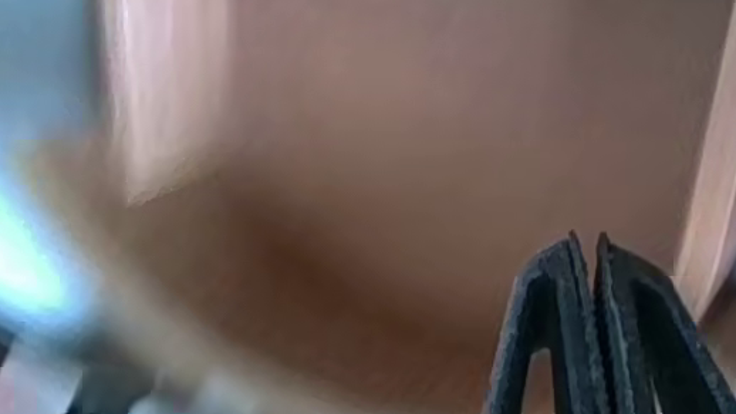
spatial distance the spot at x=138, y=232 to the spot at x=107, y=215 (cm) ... 1.6
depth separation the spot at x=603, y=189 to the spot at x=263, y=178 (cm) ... 10.2
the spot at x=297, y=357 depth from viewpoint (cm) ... 41.4
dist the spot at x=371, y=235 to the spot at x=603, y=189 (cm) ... 12.9
